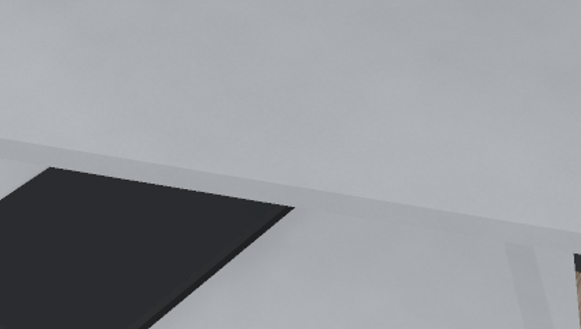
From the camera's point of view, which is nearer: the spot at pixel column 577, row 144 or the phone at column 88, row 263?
spot at pixel column 577, row 144
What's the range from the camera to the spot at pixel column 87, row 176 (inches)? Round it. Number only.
18
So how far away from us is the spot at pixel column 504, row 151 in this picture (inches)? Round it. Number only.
11
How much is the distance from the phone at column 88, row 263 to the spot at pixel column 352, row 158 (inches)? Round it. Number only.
6
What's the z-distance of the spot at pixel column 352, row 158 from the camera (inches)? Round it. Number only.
11
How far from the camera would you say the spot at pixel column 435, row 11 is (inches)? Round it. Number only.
13
